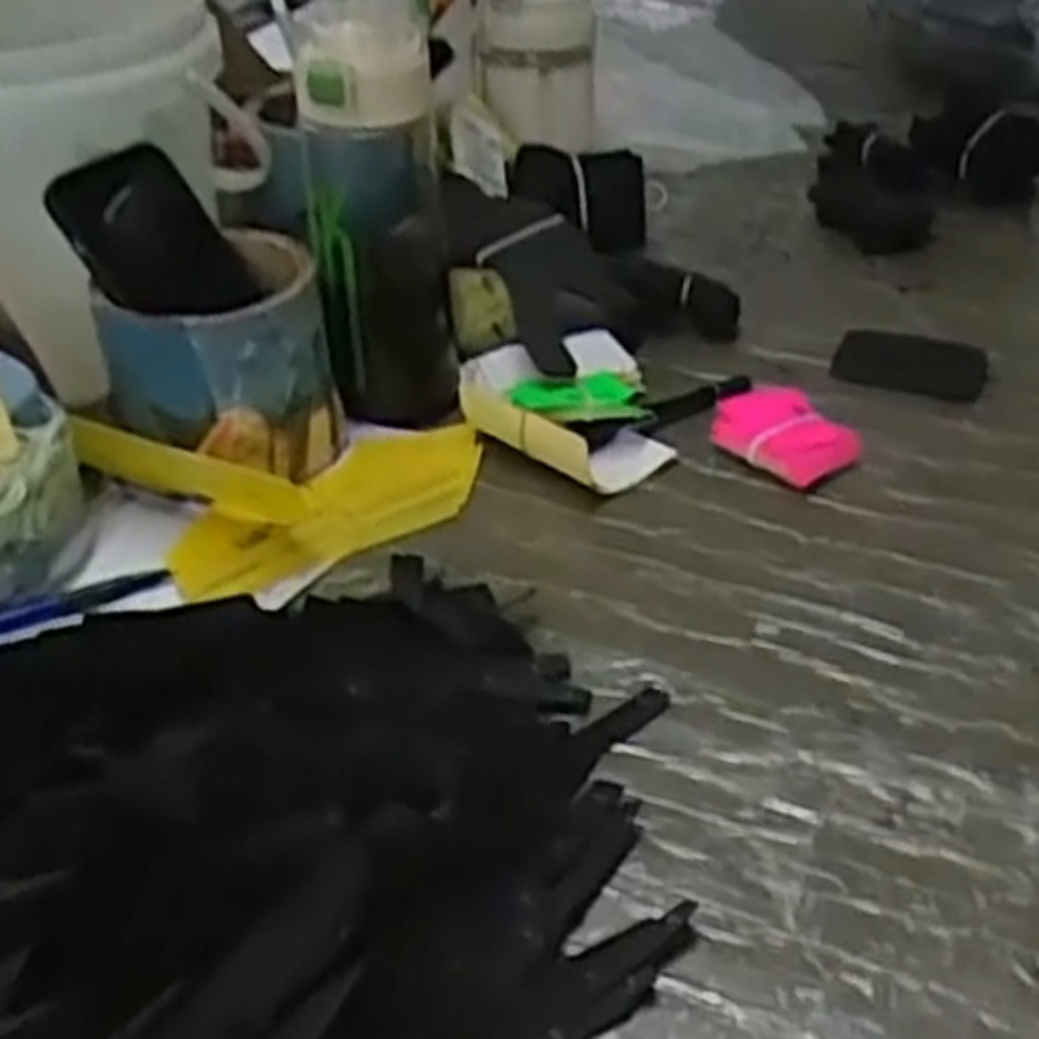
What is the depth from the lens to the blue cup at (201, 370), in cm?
69.7
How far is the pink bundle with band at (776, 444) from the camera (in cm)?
73.7
